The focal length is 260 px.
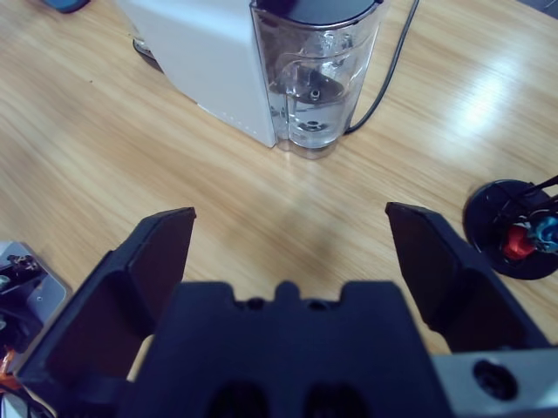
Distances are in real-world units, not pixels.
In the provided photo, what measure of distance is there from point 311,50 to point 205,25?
92mm

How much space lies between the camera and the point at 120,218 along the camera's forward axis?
310 millimetres

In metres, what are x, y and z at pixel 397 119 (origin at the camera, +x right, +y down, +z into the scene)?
(0.139, -0.128, 0.326)

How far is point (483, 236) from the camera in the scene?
27.0 cm

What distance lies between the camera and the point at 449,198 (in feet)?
0.96

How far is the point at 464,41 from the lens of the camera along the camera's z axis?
13.96 inches

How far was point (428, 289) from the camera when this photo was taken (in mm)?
88

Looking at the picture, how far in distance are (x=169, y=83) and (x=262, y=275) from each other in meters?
0.30

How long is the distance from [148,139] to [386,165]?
304 millimetres

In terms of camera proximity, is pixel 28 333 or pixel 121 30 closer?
pixel 28 333

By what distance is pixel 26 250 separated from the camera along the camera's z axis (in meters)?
0.29

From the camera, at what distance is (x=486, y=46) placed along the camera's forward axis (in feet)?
1.15

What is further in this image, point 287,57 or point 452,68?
point 452,68

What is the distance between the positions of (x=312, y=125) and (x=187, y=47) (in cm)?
13.8

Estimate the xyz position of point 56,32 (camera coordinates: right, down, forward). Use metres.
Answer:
(-0.384, -0.316, 0.411)

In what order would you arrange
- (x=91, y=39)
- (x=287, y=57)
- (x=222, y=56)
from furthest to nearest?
(x=91, y=39)
(x=222, y=56)
(x=287, y=57)

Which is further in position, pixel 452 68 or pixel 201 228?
pixel 452 68

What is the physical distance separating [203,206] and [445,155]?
296mm

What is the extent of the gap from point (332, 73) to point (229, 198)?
17.5cm

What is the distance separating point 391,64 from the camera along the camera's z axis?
344mm

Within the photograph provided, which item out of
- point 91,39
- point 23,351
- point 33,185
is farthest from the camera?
point 91,39

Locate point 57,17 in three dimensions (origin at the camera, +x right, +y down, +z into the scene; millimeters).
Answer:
(-396, -353, 422)

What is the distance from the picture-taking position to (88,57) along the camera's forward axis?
0.39m
